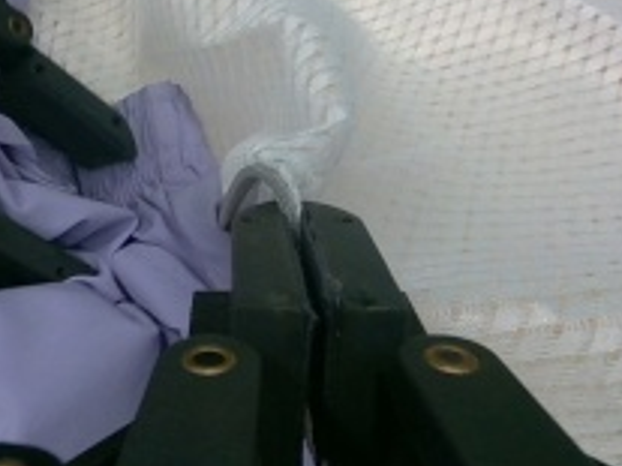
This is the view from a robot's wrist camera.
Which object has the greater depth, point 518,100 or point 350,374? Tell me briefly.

That would be point 518,100.

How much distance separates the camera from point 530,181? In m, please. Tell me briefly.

Point 530,181 sits about 0.22 m away.

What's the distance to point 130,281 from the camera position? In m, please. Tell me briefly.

Somewhere near 0.16 m.

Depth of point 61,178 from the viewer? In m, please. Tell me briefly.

0.18 m or so.

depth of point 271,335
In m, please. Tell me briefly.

Point 271,335 sits about 0.08 m away.

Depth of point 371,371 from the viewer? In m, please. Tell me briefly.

Close to 0.08 m.

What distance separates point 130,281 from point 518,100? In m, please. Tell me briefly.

I'd say 0.15 m.

